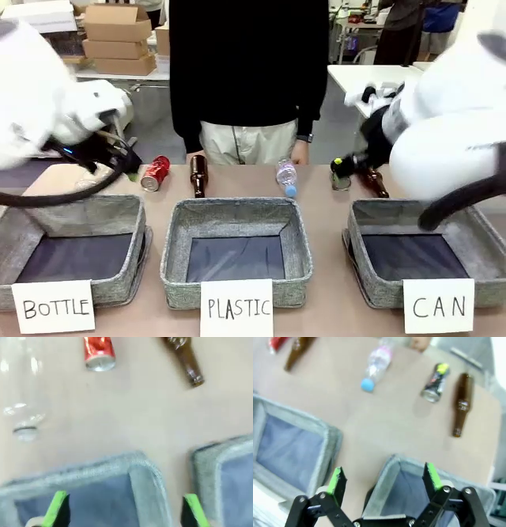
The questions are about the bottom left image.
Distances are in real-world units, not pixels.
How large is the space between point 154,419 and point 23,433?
0.218 m

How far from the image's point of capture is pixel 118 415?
351 millimetres

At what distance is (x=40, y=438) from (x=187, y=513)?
0.301 m

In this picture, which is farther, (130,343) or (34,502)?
(130,343)

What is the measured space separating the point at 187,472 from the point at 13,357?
0.404 metres

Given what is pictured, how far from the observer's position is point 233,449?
241mm

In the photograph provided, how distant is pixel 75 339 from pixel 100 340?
82 mm

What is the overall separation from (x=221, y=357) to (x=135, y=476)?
284 millimetres

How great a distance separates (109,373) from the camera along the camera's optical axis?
0.358 meters

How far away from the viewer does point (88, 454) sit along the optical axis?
13.58 inches

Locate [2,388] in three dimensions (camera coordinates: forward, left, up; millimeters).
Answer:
(358, 248, 92)

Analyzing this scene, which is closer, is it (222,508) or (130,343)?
(222,508)

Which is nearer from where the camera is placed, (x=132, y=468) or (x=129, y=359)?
(x=132, y=468)

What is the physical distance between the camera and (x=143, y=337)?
1.199 ft

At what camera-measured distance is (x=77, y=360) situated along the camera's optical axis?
0.361 m

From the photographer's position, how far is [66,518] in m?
0.120

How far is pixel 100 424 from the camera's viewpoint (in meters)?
0.349

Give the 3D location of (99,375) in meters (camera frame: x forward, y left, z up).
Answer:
(0.358, 0.047, 0.102)

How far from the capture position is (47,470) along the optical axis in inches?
13.43

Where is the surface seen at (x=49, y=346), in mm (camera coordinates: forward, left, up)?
(366, 148, 172)

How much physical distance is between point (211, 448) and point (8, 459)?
35.4 cm
